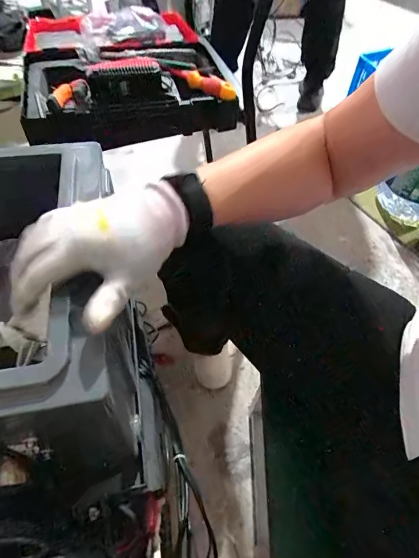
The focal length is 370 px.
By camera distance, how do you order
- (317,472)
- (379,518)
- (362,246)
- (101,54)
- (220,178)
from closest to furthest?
(220,178) < (379,518) < (317,472) < (101,54) < (362,246)

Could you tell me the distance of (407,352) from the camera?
1.274 ft

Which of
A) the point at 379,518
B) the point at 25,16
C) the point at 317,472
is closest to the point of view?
the point at 379,518

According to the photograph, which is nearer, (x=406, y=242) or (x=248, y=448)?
(x=248, y=448)

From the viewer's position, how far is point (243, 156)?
35.5cm

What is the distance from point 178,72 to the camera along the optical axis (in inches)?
26.91

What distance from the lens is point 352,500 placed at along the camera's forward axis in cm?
42.6

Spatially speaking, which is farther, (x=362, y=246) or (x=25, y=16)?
(x=25, y=16)

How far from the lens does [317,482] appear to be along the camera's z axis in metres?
0.451

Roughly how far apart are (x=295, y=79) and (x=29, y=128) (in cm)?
152.8

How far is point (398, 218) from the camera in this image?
120.8cm

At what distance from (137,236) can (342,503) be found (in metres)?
0.390

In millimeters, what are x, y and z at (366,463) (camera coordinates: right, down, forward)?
(189, 222, 441)

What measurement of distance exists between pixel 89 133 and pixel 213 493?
720mm

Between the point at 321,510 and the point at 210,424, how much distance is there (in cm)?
40.4

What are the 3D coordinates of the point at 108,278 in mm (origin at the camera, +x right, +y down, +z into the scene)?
(-78, -1, 282)

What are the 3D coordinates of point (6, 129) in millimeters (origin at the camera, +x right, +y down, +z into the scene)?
(-616, -453, 1111)

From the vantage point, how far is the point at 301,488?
17.92 inches

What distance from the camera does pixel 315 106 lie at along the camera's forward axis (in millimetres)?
1666

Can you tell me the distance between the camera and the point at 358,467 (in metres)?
0.442

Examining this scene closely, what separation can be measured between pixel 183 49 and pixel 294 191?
1.897 ft

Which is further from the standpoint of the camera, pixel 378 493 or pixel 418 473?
pixel 378 493

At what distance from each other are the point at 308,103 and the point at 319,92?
0.259ft
